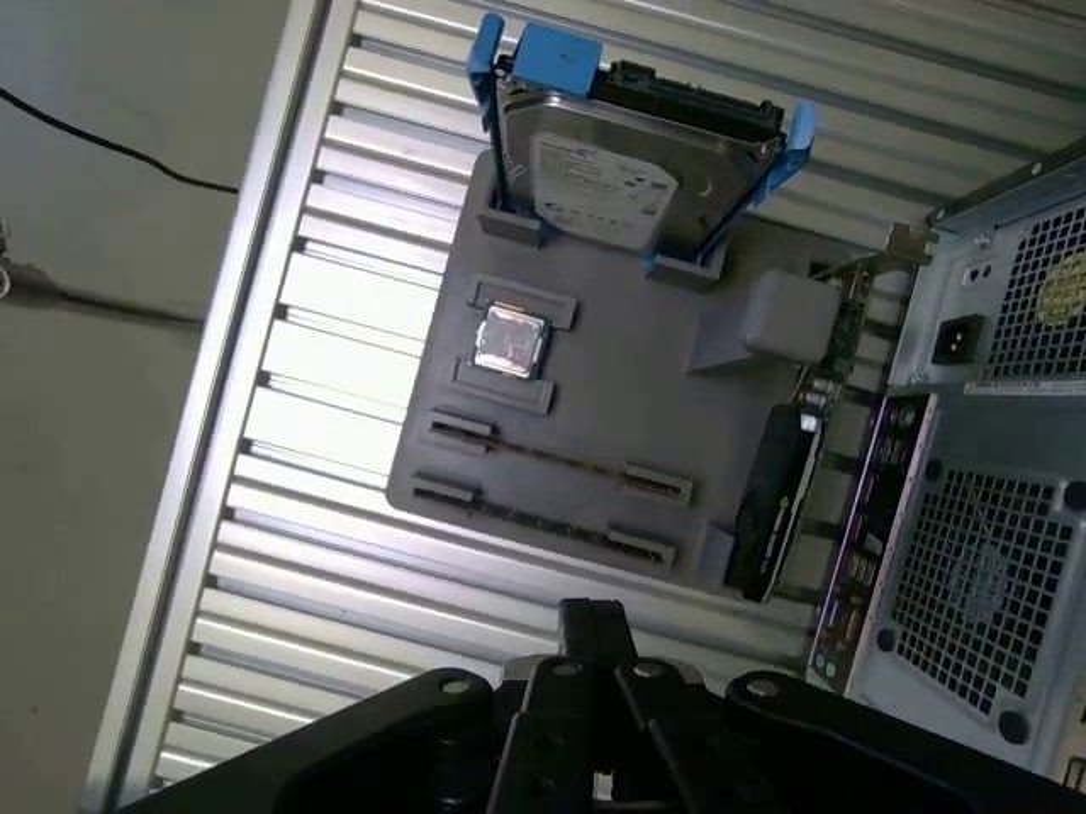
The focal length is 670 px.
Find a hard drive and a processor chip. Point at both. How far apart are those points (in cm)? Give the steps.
Hard drive: pixel (628, 160), depth ≈ 25.4 cm
Processor chip: pixel (511, 338), depth ≈ 35.9 cm
Offset in the image plane ≈ 7.5 cm
Depth offset = 35.9 - 25.4 = 10.5 cm
Total distance = √(offset in the image plane² + depth offset²) = √(7.5² + 10.5²) = 12.9 cm
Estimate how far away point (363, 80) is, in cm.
37.7
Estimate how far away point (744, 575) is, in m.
0.314
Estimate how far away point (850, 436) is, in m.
0.381
